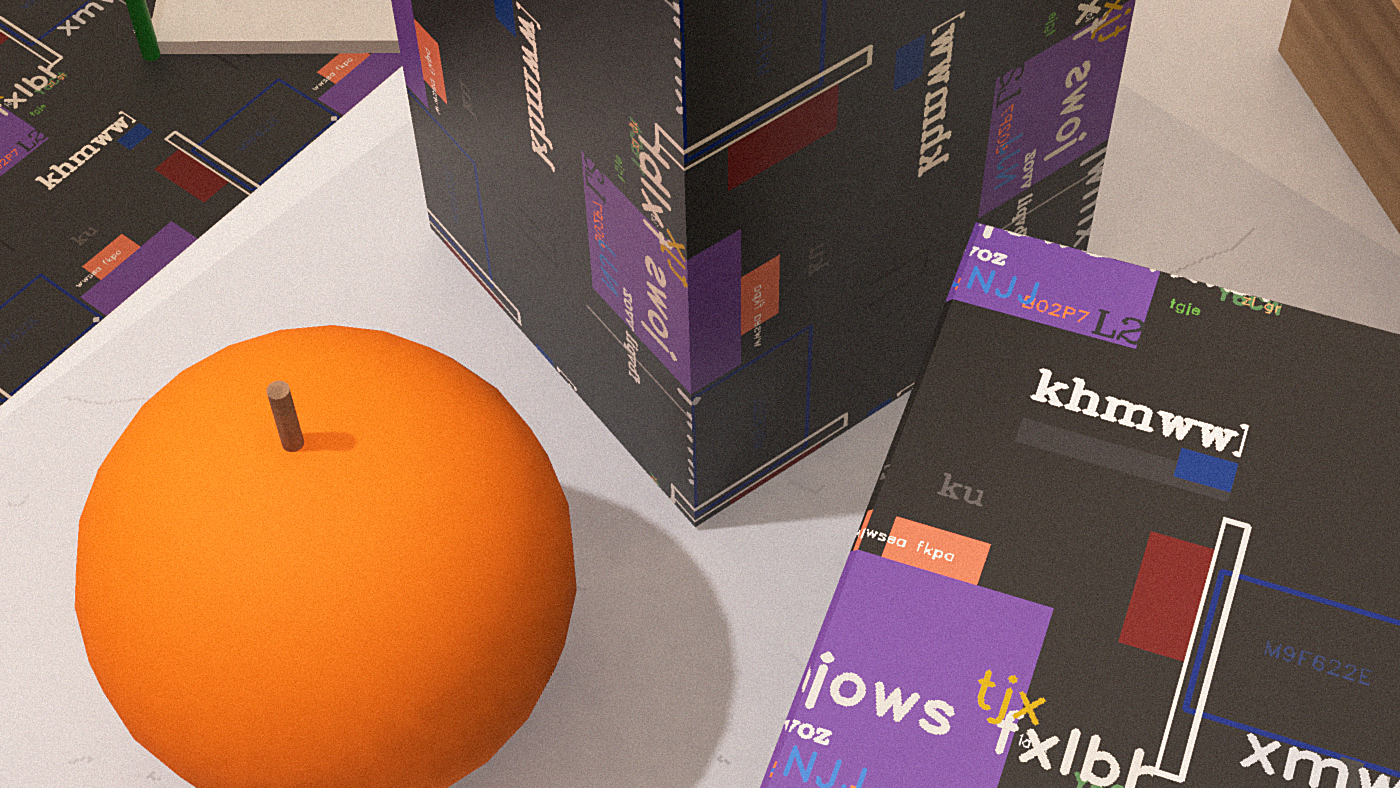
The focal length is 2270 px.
Operator: ok so point column 554, row 634 and point column 1360, row 758, which one is further away from the camera in this shot
Return JSON.
Robot: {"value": "point column 554, row 634"}
Operator: Point column 1176, row 450 is how far from the camera, in centimetres? Roughly is fine. Return JSON.
Robot: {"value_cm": 24}
Operator: Judge whether point column 270, row 681 lies more than 60 centimetres away from the camera. Return JSON.
Robot: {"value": false}
Operator: Could you estimate how far point column 960, row 245 is from the camera, in centimetres? Roughly is fine. Return JSON.
Robot: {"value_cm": 30}
Operator: Determine whether point column 545, row 570 is positioned at a distance of less than 11 centimetres from the camera. Return JSON.
Robot: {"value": false}
